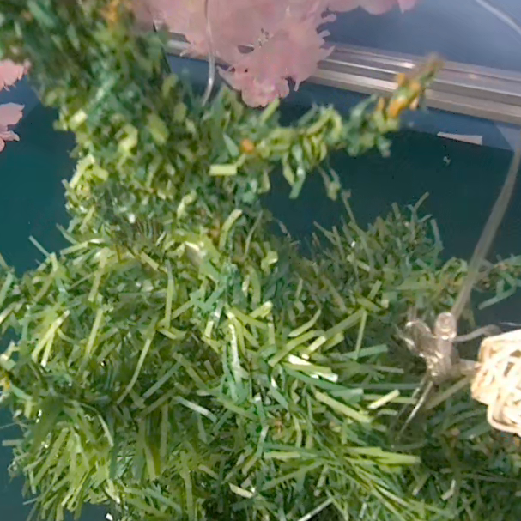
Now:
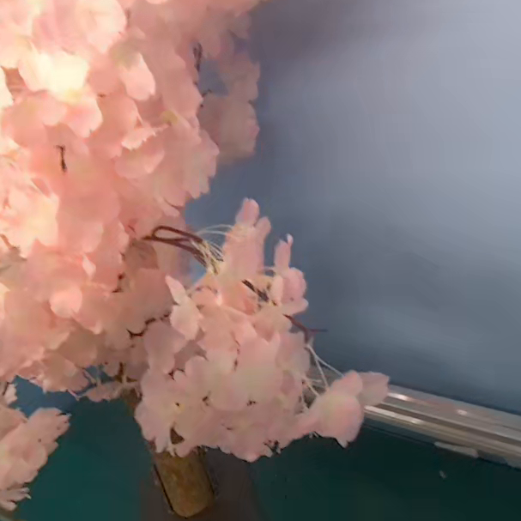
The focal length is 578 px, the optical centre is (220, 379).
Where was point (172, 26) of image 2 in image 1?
out of view
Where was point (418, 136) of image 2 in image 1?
out of view
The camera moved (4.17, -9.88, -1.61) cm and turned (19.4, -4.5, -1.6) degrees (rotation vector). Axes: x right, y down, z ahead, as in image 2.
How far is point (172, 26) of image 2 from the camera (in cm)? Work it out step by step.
In image 1: out of view, so can't triangulate
Depth ≈ 31.5 cm
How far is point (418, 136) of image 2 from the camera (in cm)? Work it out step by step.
In image 1: out of view, so can't triangulate
Depth ≈ 50.0 cm
